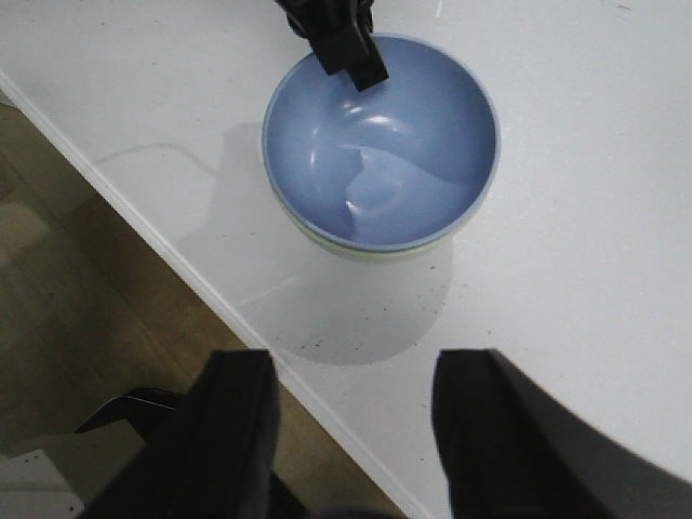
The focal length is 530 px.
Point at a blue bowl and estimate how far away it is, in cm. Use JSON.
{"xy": [381, 168], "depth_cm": 35.8}
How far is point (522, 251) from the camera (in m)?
0.355
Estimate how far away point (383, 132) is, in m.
0.361
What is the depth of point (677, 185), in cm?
37.5
